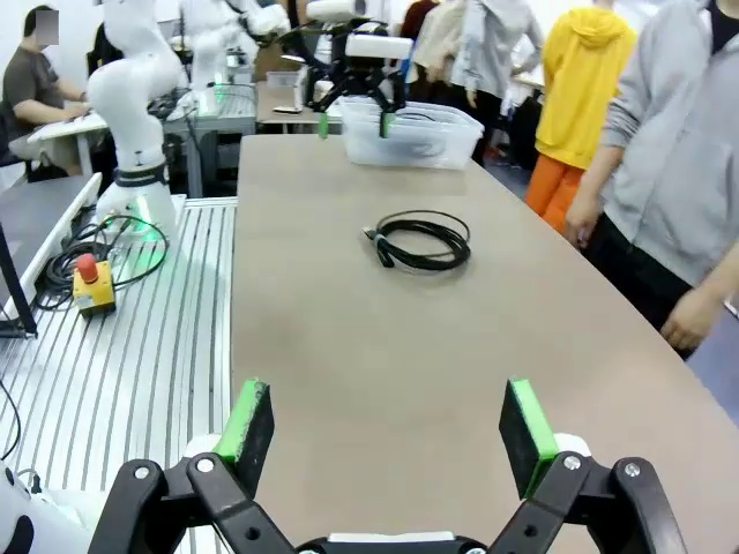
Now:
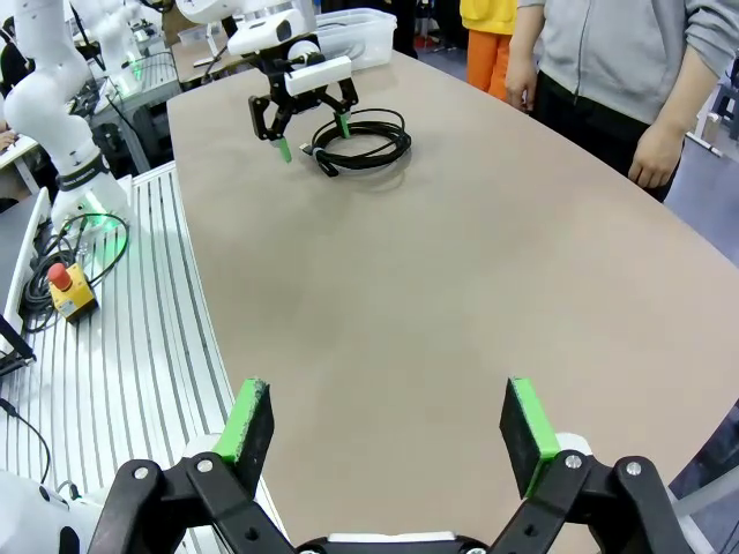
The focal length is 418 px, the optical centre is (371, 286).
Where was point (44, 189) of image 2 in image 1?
[98, 175]
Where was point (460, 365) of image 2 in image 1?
[470, 490]
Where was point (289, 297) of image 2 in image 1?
[317, 375]
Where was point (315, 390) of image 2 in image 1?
[322, 477]
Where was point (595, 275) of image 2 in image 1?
[615, 430]
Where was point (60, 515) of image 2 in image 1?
[21, 503]
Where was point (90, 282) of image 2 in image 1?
[115, 284]
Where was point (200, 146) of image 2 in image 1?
[264, 193]
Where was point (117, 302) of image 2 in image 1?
[135, 315]
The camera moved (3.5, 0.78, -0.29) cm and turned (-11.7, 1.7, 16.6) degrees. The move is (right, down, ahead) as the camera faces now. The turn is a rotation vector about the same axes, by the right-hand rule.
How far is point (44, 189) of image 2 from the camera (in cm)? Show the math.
In image 1: (98, 175)
Lens distortion: too large to triangulate
Estimated depth ≈ 88.5 cm
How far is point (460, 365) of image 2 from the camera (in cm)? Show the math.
In image 1: (470, 490)
Lens distortion: too large to triangulate
Estimated depth ≈ 36.0 cm
